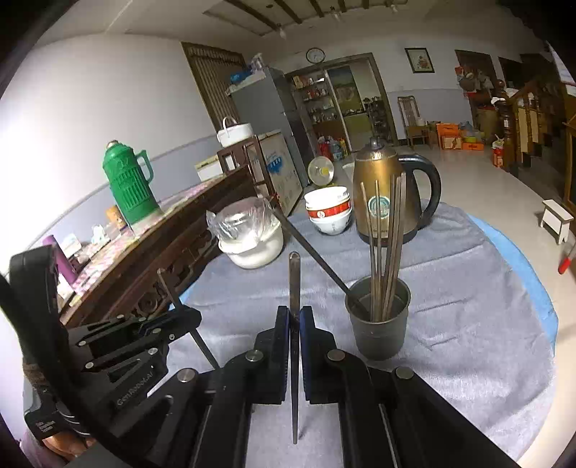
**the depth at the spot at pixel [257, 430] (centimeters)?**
23.5 cm

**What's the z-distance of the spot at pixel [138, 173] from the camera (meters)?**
0.571 m

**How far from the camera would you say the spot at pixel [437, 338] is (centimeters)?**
25.9 cm

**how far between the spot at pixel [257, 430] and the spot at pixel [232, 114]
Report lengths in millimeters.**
3235 mm

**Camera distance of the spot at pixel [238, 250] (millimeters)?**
519 mm

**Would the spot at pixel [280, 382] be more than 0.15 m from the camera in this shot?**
No

